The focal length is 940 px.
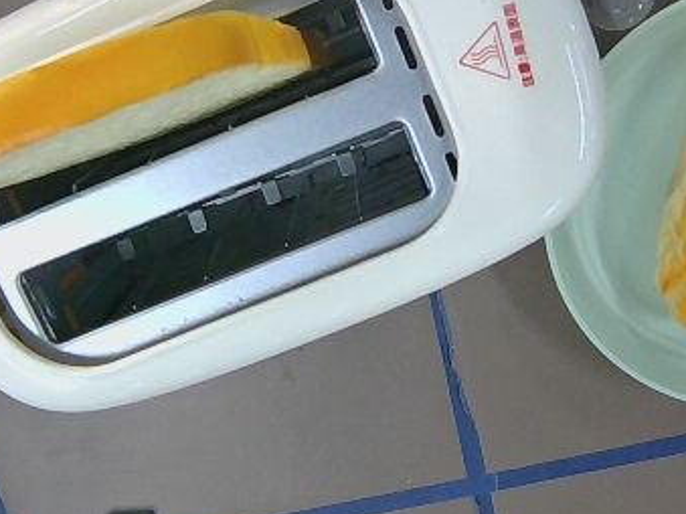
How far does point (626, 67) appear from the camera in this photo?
16.22 inches

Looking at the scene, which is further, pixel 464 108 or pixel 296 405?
pixel 296 405

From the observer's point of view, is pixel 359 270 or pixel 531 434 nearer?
pixel 359 270

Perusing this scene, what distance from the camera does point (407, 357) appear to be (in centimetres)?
46.8

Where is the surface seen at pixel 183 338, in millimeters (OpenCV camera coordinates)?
(-50, 25, 299)

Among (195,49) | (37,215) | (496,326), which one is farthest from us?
(496,326)

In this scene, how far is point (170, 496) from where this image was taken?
495 millimetres

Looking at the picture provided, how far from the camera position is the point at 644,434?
0.475 metres

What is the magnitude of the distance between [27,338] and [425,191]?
134 mm

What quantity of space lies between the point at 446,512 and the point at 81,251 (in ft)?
0.883

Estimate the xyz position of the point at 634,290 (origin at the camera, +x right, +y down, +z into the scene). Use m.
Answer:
(0.139, 0.016, 0.449)

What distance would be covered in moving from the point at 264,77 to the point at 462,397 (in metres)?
0.260

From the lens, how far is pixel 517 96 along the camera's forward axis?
27.1 cm

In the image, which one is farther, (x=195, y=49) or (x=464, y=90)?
(x=464, y=90)

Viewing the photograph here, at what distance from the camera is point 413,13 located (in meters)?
0.266

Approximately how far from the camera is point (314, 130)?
0.923 ft

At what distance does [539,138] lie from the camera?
275 mm

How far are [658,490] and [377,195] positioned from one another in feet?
0.907

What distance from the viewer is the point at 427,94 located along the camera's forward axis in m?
0.277

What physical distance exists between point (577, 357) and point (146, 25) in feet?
0.937

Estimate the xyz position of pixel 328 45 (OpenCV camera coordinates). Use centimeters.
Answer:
(-0.4, -6.4, 28.1)

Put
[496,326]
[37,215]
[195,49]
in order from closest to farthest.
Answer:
1. [195,49]
2. [37,215]
3. [496,326]

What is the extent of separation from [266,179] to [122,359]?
2.87 inches
